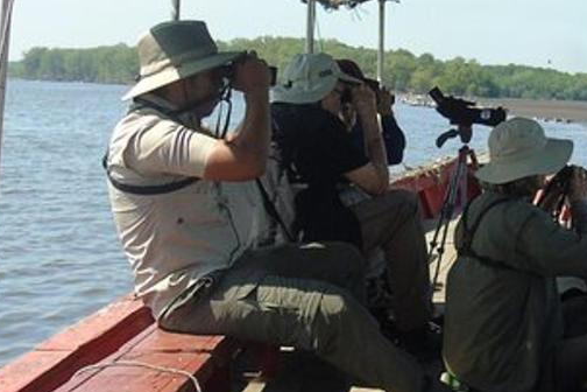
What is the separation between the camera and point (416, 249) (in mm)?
4728

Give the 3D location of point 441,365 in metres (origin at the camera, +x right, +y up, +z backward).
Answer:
(0.62, -0.71, -4.61)

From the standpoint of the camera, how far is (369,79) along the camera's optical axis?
5520 millimetres

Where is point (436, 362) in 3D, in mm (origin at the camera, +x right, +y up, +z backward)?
(606, -704, -4661)

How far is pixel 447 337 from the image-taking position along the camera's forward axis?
3.94 metres

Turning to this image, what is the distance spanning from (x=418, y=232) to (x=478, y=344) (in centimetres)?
97

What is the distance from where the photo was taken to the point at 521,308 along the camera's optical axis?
3.78m

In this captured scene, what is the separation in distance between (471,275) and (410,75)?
60.2m

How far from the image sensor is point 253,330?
344 cm

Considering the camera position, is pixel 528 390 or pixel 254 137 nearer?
pixel 254 137

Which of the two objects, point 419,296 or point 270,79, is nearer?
point 270,79

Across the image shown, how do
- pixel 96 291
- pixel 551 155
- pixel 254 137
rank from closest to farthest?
1. pixel 254 137
2. pixel 551 155
3. pixel 96 291

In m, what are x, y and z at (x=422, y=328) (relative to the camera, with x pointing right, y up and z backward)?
(0.56, -0.57, -4.78)

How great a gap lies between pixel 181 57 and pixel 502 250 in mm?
1236

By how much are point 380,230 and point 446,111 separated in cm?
79

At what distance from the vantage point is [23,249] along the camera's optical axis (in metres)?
12.7

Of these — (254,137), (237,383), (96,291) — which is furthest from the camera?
(96,291)

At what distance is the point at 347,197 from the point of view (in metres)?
4.91

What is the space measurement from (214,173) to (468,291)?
3.58ft

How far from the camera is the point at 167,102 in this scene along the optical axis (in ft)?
11.5

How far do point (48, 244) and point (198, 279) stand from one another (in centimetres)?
990

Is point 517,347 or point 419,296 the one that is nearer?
point 517,347

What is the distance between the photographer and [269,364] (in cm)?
450
